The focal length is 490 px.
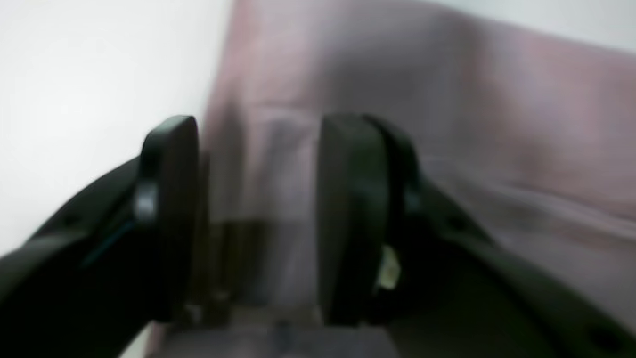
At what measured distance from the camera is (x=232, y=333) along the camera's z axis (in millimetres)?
161

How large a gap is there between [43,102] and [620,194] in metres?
0.201

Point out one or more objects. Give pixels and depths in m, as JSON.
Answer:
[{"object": "flat T-shirt", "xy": [542, 134], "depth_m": 0.176}]

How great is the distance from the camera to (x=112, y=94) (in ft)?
0.508

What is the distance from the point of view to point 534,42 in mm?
178

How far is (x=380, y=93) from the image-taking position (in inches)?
6.62

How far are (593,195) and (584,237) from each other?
0.015 meters

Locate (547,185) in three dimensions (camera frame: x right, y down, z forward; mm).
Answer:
(80, 2, 178)

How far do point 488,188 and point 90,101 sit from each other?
13.9 cm

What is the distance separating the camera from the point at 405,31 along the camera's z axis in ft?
0.552

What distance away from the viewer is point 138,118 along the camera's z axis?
156mm

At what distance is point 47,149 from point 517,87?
0.528 ft

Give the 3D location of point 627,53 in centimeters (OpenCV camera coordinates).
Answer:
(11.2, -4.6, 18.5)

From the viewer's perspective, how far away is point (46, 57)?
0.150m

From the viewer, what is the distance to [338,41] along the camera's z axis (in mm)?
164
